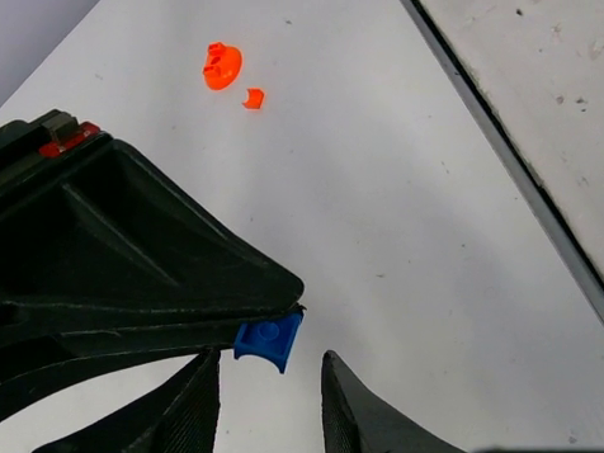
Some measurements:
how much to nudge the hand left or right for the orange curved lego at (223,60)
A. right: 6 centimetres B. left: 6 centimetres
B

How deep is the orange curved lego at (223,60) relative to the fingertips, in the gripper's pointing direction?
A. 41 centimetres B. 68 centimetres
A

State the distance between the gripper fingertips and the blue lego at (263,339).
1 centimetre

